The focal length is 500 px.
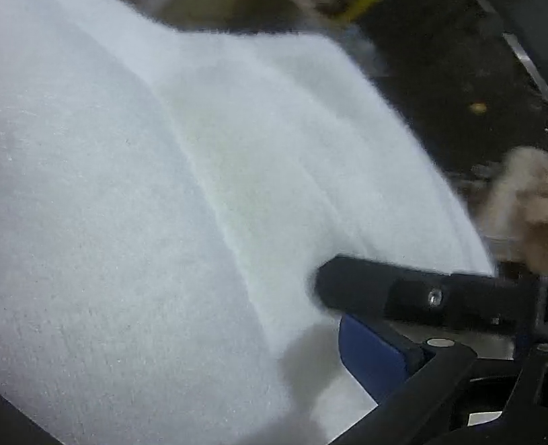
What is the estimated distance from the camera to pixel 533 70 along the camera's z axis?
98.44 inches

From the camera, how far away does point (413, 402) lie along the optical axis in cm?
8.0

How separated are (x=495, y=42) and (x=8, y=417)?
298.3cm

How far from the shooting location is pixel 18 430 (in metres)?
0.064

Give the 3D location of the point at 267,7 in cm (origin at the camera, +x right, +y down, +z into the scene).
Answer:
(-0.9, -91.1, 200.1)

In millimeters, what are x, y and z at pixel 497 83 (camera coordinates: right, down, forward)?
(1306, -763, 2607)

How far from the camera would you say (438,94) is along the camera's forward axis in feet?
9.071

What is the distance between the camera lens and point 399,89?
285.4 cm

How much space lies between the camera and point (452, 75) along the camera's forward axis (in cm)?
270.0

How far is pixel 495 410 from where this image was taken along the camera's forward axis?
9.2 centimetres

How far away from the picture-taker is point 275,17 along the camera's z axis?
2.097 metres

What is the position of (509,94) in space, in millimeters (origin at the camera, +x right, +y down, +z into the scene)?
(1377, -702, 2600)

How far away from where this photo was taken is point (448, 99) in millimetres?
2753
